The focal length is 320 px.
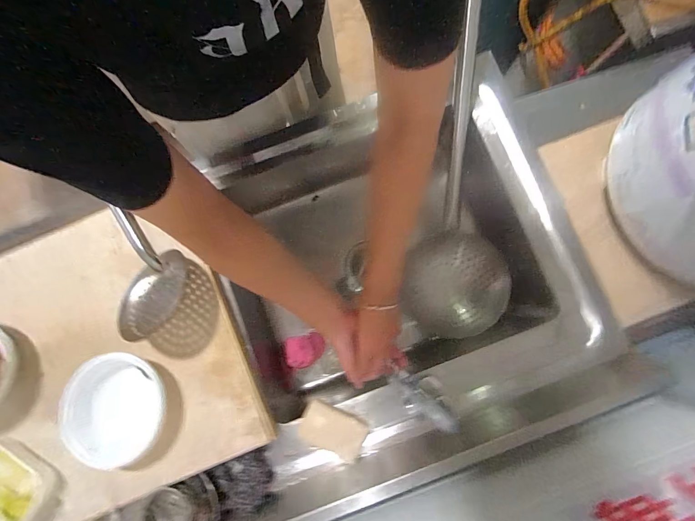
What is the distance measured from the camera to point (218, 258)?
37.9cm

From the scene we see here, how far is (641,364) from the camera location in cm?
48.8

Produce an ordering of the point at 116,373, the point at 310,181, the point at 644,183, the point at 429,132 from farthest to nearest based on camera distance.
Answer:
the point at 310,181 → the point at 116,373 → the point at 644,183 → the point at 429,132

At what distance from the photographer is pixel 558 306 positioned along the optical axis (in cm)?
53.3

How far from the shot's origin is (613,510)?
0.341 metres

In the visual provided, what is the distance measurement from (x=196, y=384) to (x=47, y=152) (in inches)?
14.84

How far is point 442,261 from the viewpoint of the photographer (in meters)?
0.692

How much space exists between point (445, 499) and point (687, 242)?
48.4 centimetres

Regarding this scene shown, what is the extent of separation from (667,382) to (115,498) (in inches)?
32.49

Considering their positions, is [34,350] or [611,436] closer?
[611,436]

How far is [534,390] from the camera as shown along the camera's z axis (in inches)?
20.34

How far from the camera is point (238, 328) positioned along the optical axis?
517mm

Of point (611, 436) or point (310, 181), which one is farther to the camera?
point (310, 181)

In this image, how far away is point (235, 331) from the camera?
504 mm

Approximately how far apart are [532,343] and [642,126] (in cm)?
36.7

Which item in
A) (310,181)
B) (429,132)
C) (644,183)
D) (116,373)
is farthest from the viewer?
(310,181)

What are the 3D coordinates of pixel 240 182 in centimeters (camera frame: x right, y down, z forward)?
(-19.9, -14.4, 59.0)

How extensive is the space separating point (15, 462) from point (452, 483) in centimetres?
67.1

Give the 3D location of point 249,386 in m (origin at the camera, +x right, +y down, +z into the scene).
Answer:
(-0.150, 0.193, 0.487)

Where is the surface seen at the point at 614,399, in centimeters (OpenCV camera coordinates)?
(40.1, 20.8, 47.8)

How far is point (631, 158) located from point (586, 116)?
228mm

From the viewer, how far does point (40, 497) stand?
48.4cm

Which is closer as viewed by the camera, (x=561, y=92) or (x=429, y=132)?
(x=429, y=132)
